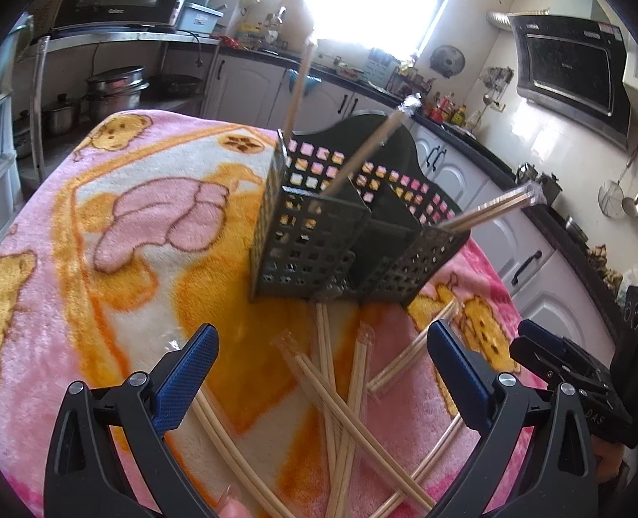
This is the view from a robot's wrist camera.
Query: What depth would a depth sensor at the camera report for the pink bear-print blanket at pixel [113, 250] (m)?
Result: 0.179 metres from the camera.
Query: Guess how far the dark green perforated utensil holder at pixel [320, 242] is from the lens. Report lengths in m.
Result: 0.181 metres or so.
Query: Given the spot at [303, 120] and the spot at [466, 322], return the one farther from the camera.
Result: The spot at [303, 120] is more distant.
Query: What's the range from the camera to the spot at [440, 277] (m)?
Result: Around 0.340 metres.
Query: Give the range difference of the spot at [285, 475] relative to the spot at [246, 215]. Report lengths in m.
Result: -0.166 metres, approximately.
